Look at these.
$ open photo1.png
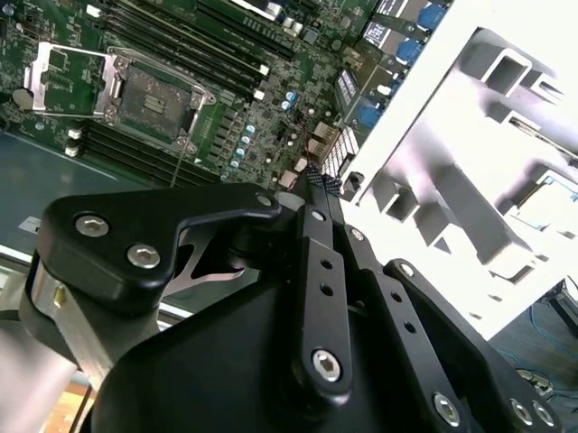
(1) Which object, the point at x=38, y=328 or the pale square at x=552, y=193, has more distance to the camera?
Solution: pale square at x=552, y=193
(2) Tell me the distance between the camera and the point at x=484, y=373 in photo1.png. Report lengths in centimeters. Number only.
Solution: 8.4
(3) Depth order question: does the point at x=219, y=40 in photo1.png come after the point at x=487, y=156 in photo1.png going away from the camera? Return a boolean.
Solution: False
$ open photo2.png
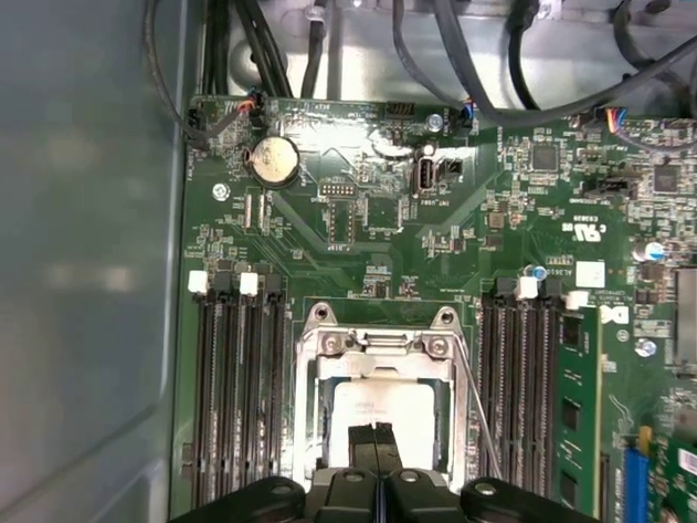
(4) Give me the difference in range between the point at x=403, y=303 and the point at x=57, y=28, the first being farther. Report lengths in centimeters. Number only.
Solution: 8.5
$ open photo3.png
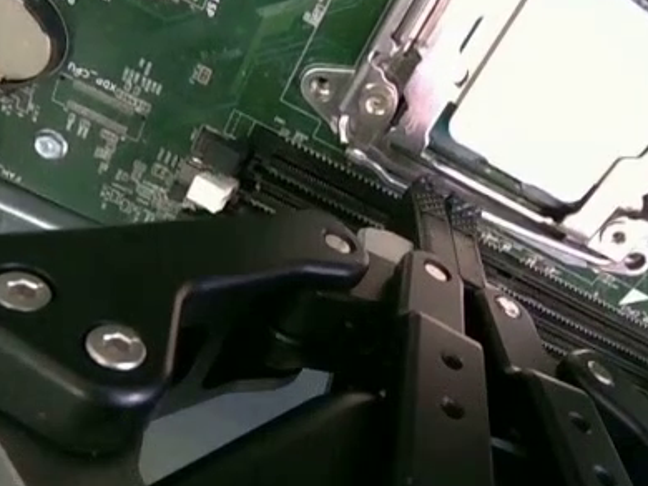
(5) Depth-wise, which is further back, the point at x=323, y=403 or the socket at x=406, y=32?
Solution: socket at x=406, y=32
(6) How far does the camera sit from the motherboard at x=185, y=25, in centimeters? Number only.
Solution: 15.2
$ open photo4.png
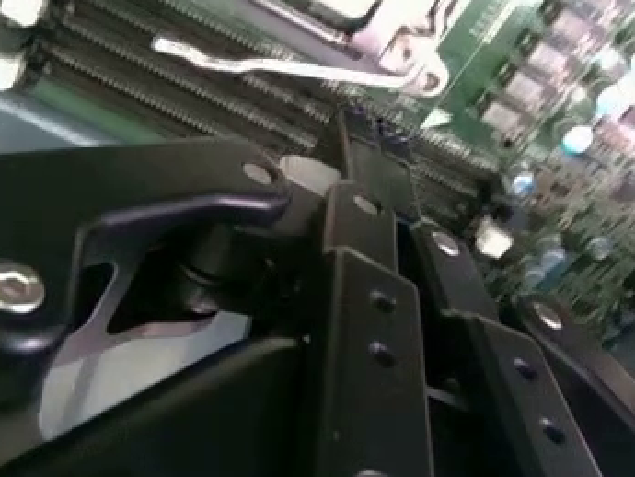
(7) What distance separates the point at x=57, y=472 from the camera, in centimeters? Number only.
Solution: 6.1
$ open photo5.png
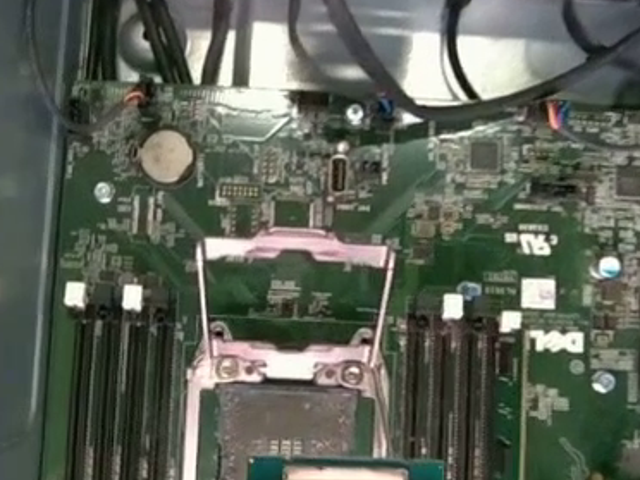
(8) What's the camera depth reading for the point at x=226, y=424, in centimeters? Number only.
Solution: 25.0
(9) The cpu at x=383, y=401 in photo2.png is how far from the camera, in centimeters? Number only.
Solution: 18.4
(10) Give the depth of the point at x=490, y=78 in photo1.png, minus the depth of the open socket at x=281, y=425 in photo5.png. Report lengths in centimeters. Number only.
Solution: 6.8
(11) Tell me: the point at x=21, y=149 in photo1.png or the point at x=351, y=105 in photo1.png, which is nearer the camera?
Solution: point at x=351, y=105 in photo1.png
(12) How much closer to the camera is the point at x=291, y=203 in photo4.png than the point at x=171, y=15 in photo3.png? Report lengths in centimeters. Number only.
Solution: 3.2
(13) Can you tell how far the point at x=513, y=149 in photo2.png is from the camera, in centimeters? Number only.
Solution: 20.1
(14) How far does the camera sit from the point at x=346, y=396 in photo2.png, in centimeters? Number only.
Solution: 18.4
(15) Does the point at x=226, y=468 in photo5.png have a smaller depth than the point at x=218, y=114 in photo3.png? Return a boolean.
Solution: False
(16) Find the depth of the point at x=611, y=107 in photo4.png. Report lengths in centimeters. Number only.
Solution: 20.3
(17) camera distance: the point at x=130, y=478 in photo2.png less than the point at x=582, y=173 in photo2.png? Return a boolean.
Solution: True
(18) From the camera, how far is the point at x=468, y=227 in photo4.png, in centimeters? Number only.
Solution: 22.6
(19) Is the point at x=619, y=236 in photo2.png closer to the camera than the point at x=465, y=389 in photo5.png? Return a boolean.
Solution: True
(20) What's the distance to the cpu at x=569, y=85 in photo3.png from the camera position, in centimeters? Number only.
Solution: 14.1
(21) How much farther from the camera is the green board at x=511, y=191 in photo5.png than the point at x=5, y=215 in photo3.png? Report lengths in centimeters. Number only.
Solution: 9.5
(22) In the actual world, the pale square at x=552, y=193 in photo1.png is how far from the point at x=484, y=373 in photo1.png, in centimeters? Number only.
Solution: 37.5
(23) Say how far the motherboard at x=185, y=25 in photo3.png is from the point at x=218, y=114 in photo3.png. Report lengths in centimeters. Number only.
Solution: 2.1
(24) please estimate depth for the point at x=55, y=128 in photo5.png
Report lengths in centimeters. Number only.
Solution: 25.5
